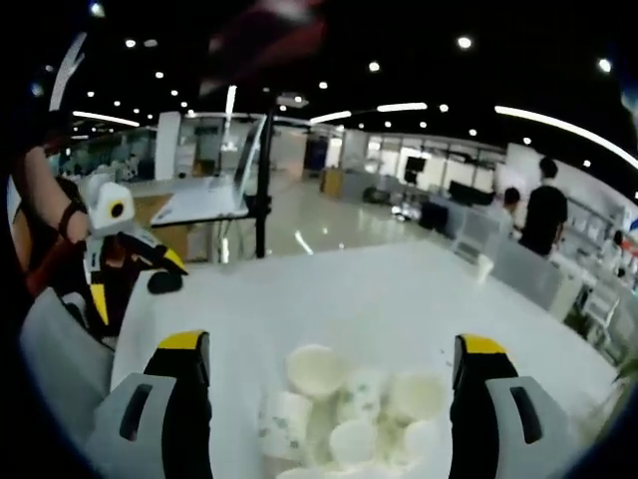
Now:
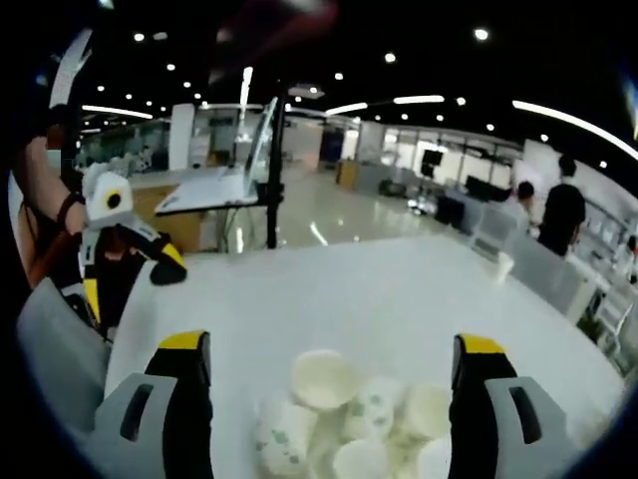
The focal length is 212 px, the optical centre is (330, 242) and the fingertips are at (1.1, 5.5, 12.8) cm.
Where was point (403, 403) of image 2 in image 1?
[388, 390]
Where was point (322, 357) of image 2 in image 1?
[315, 352]
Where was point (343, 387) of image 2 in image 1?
[334, 377]
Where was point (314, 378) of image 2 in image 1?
[308, 370]
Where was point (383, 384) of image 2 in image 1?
[370, 374]
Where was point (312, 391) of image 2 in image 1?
[307, 381]
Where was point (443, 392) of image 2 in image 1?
[424, 380]
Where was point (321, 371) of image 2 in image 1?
[315, 364]
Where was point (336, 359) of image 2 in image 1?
[327, 353]
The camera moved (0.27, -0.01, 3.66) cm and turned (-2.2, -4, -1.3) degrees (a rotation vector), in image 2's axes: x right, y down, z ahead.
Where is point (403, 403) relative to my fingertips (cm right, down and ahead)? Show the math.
Same point in image 1: (388, 390)
Lens distortion: too large to triangulate
Depth ≈ 17.4 cm
Right of the camera ≈ 8.1 cm
Down from the camera ≈ 17.8 cm
Offset = (right, down, depth) - fingertips = (8.1, 17.8, 17.4) - (1.1, 5.5, 12.8) = (7.0, 12.3, 4.6) cm
Between the fingers? no
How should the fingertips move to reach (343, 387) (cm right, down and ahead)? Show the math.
Same point in image 1: (334, 377)
Lens distortion: too large to triangulate
Depth ≈ 18.1 cm
Right of the camera ≈ 1.4 cm
Down from the camera ≈ 14.9 cm
Offset = (right, down, depth) - fingertips = (1.4, 14.9, 18.1) - (1.1, 5.5, 12.8) = (0.3, 9.4, 5.3) cm
Between the fingers? no
